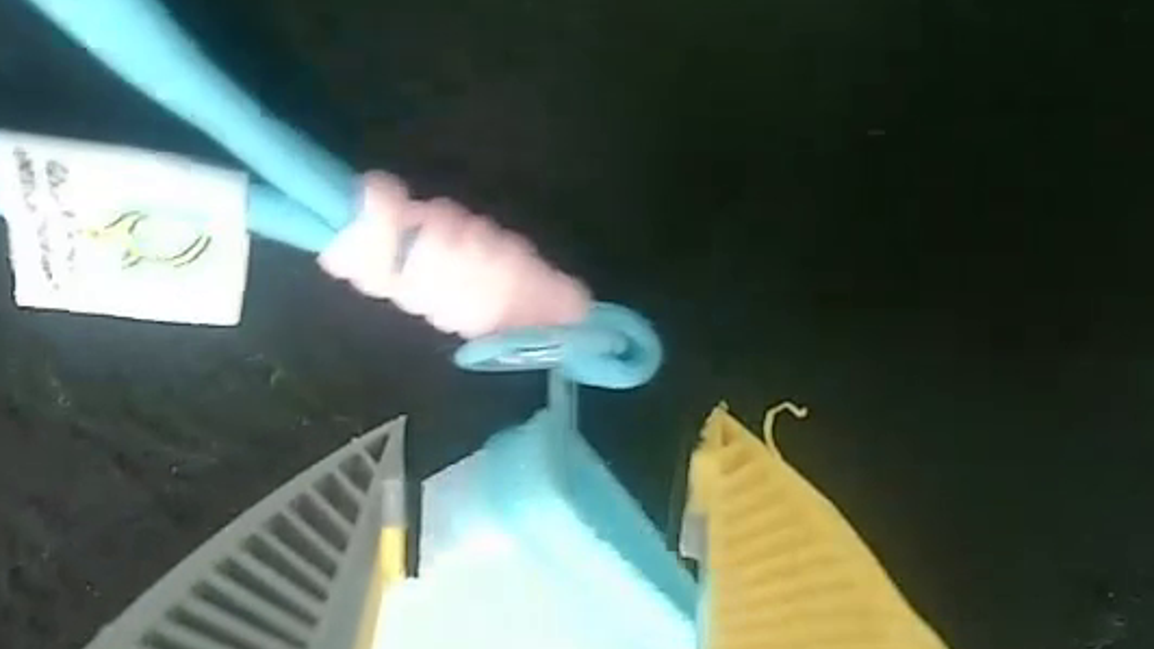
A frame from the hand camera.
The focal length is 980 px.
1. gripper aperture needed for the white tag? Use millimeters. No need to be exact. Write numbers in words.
Thirty-three millimetres
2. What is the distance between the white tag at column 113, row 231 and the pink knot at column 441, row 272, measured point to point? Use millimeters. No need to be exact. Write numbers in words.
Forty-seven millimetres
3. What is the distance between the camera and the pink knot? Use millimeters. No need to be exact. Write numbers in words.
One hundred forty-seven millimetres
